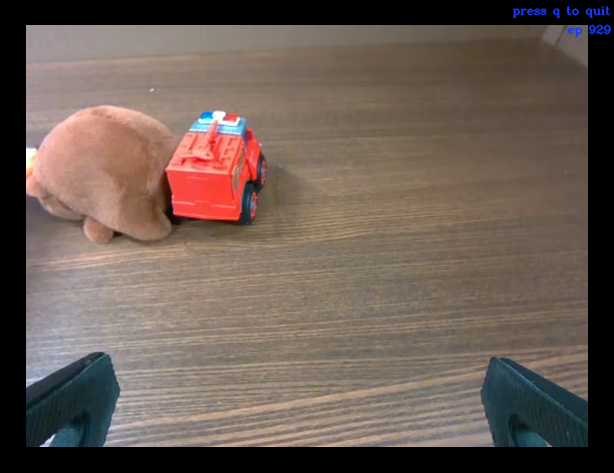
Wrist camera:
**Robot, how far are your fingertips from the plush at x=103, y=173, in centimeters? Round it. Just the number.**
23

